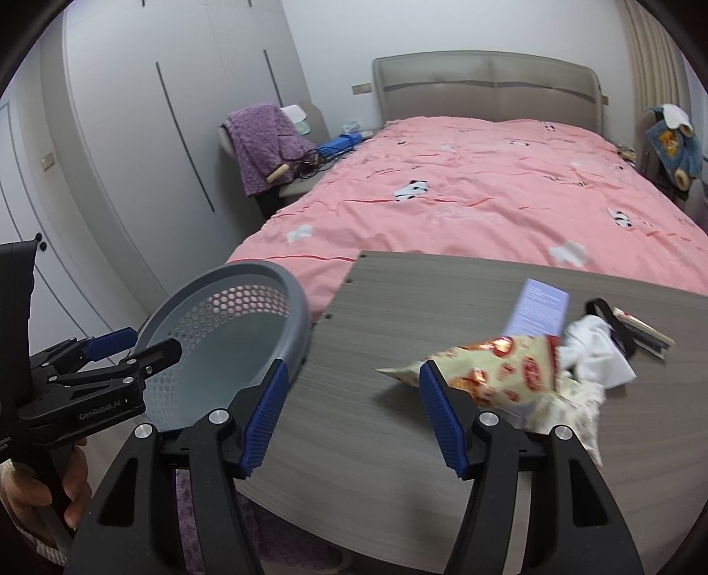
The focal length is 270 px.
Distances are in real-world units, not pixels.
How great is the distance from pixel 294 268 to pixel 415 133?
123.4cm

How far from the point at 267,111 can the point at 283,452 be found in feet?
4.667

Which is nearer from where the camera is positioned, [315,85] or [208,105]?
[208,105]

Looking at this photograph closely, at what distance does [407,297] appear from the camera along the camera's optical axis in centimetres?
27.8

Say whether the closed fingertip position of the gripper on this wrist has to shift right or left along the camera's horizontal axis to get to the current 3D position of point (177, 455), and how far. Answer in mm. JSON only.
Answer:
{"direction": "left", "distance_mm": 55}

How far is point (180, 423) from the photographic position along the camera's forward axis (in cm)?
28.7

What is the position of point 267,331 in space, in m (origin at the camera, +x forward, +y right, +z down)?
(0.409, -0.136, 0.055)

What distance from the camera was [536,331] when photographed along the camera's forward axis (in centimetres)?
17.5

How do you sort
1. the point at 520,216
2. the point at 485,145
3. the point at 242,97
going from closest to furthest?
the point at 520,216, the point at 485,145, the point at 242,97

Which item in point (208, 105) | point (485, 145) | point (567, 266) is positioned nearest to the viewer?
point (567, 266)

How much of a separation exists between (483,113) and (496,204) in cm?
166.8

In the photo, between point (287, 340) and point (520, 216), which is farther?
point (520, 216)

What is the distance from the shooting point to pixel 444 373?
15.2cm

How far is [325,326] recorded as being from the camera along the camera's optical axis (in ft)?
0.903

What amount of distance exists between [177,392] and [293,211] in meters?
0.602

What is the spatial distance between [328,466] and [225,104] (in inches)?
71.36

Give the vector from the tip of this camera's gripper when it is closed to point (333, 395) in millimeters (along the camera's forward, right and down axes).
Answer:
(87, -18, 46)

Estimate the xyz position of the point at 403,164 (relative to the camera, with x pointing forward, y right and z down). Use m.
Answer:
(0.846, 0.167, -0.453)

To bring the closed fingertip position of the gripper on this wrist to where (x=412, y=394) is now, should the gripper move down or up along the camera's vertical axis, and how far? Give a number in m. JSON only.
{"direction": "down", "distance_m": 0.040}

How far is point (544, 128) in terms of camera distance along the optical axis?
118.7cm

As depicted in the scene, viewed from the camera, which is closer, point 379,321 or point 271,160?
point 379,321

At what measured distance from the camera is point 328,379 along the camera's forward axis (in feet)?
0.749

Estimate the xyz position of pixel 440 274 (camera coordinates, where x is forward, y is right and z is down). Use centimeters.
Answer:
(29.2, 9.5, -2.4)

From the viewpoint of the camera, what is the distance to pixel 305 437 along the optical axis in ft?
0.628

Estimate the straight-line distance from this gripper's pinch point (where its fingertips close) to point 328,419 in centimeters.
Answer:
9.7

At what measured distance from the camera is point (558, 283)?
239 millimetres

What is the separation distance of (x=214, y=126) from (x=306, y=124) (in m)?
0.676
